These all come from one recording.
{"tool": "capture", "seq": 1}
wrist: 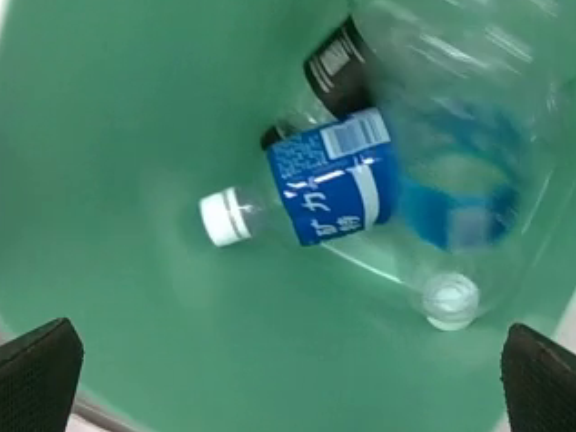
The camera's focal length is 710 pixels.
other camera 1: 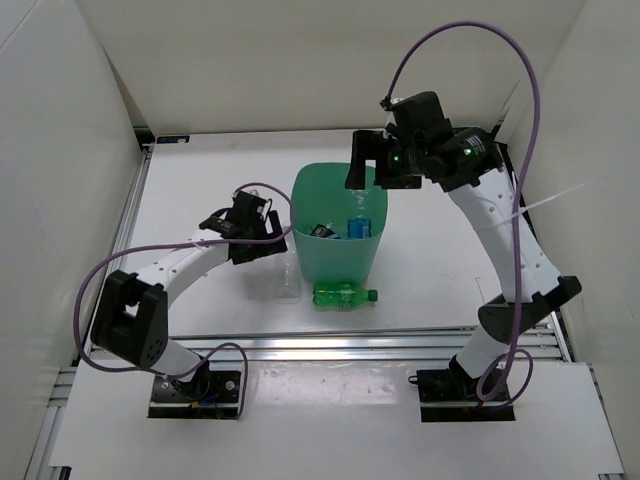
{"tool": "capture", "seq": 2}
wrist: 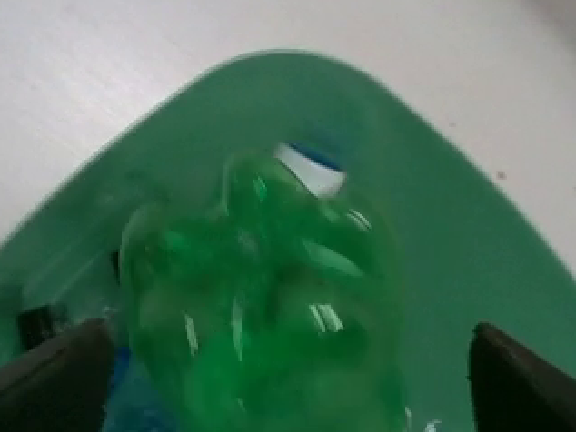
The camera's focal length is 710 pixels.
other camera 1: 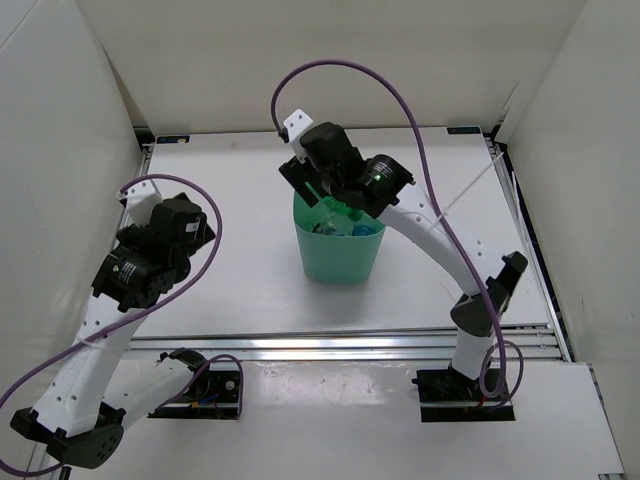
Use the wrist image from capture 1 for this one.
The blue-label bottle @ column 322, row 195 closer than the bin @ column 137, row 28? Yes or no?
no

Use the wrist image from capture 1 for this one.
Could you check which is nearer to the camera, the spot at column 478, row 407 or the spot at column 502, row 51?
the spot at column 478, row 407

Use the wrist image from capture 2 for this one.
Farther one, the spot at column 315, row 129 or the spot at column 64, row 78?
the spot at column 64, row 78

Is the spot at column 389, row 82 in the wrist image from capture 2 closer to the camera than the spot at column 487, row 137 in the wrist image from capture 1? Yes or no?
no

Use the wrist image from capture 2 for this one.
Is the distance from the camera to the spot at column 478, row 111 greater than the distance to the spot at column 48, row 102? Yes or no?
yes

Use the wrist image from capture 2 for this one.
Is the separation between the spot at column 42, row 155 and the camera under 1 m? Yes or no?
yes

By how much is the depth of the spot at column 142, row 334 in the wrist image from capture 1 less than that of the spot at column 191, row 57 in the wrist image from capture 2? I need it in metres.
0.163 m

